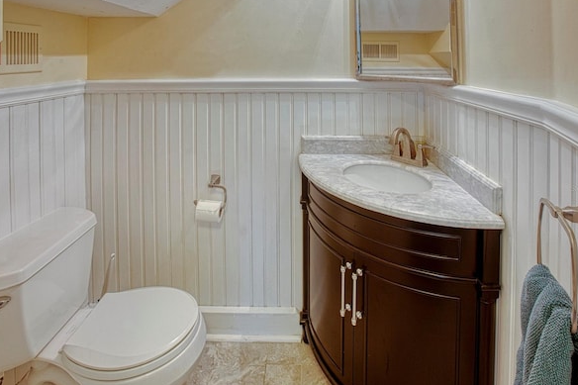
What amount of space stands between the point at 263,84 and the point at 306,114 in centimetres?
25

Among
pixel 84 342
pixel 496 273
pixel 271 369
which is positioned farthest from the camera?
pixel 271 369

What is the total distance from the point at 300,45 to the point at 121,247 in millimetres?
1338

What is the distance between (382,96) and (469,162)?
26.9 inches

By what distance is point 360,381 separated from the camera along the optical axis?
1.56 m

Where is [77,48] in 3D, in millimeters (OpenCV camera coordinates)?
(-978, -665, 2013)

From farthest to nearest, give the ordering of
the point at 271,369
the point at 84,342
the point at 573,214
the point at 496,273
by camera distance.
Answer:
the point at 271,369, the point at 84,342, the point at 496,273, the point at 573,214

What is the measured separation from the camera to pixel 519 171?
1.16m

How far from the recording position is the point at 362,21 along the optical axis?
198 centimetres

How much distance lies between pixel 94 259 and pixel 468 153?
182 centimetres

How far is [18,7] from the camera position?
1.60 m

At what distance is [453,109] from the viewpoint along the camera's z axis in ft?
5.54

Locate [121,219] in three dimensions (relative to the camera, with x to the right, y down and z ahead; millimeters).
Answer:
(-841, 133, 2187)

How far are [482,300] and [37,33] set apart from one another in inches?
73.8

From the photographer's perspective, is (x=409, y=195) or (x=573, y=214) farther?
(x=409, y=195)

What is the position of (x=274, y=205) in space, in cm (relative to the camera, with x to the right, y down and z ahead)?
(-7, 6, 215)

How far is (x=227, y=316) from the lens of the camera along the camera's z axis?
2202 millimetres

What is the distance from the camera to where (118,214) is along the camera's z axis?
2.18 metres

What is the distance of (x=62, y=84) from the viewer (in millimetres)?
1901

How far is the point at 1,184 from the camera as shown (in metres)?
1.53

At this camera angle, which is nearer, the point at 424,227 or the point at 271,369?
the point at 424,227

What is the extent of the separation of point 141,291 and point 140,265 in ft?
1.60

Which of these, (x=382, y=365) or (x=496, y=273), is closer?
(x=496, y=273)
